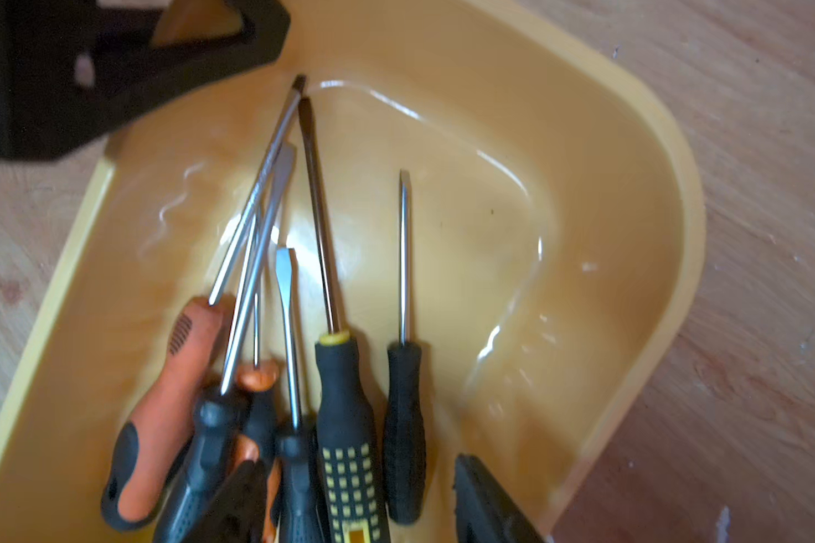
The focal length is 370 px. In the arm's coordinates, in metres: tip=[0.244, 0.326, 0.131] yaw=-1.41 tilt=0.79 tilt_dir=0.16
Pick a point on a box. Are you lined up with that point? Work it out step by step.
Box: at (672, 184)
Where the gripper would land if lowered straight down: (362, 452)
Offset right in the picture ≈ 0.081 m
Offset up in the picture ≈ 0.070 m
Picture right, in the arm's axes = (cos(yaw), sin(yaw)) = (cos(-1.41), sin(-1.41)) = (0.160, -0.987)
Picture up, in the arm's axes = (-sin(yaw), cos(yaw)) = (0.987, 0.160)
Move = offset right × picture right + offset up × picture up = 0.081 × (0.160, -0.987) + 0.070 × (0.987, 0.160) = (0.082, -0.069) m
Goal = tip + move = (0.244, 0.326) + (0.082, -0.069) = (0.326, 0.257) m
Length of the move = √(0.082² + (-0.069)²) = 0.107 m
Lined up (within 0.02 m)? 0.107 ≥ 0.02, so no
